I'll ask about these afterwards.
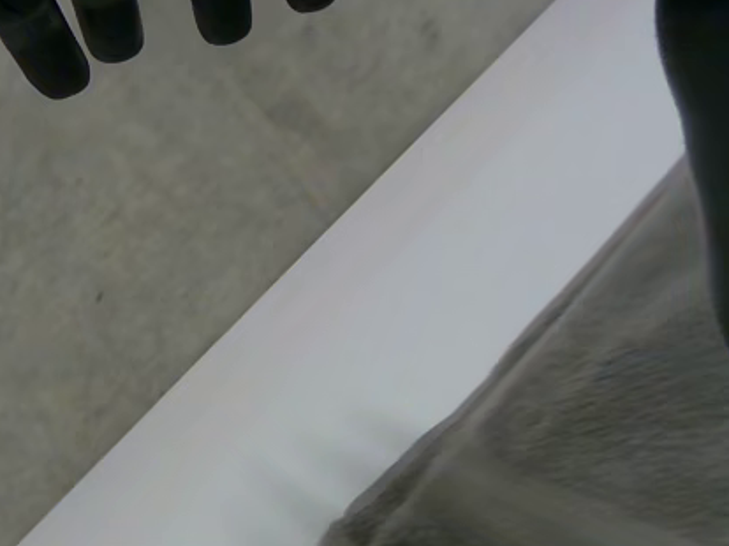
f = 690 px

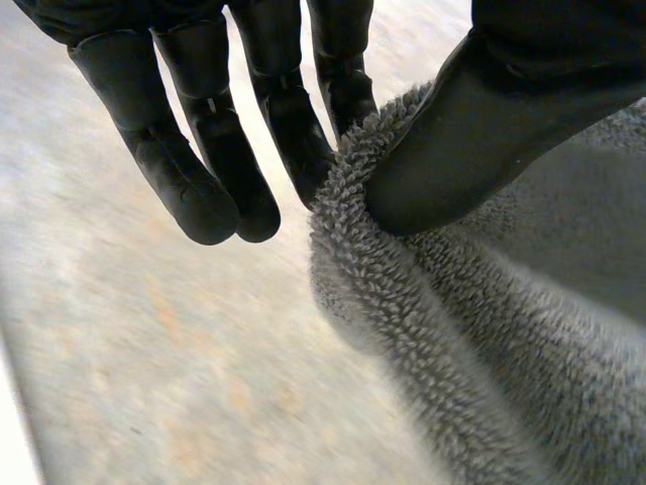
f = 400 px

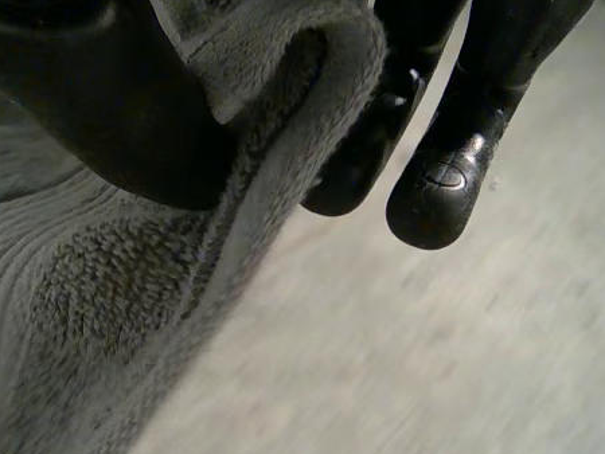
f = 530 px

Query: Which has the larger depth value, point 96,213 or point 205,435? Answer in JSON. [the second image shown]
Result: {"answer": "point 96,213"}
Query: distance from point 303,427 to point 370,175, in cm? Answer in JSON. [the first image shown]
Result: {"answer_cm": 34.6}
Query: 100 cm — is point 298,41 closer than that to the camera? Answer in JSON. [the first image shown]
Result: {"answer": true}
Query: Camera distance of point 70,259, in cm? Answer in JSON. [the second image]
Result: {"answer_cm": 60.0}
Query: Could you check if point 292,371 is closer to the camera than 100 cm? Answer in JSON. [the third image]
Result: {"answer": true}
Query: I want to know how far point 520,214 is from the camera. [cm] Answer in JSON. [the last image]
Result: {"answer_cm": 83.9}
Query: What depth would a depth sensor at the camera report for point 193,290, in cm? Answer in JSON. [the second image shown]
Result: {"answer_cm": 58.0}
